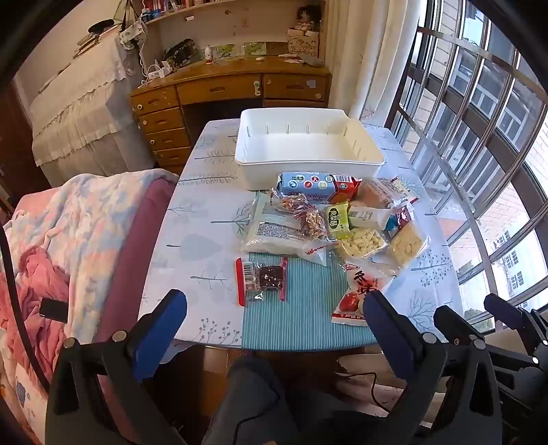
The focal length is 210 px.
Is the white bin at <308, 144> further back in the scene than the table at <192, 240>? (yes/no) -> Yes
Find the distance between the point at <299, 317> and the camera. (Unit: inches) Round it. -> 13 inches
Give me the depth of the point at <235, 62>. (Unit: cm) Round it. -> 96 centimeters
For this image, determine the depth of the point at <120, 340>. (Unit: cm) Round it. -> 6 centimeters
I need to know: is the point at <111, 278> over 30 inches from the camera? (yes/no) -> No
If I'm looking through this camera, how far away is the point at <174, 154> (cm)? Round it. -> 133 centimeters
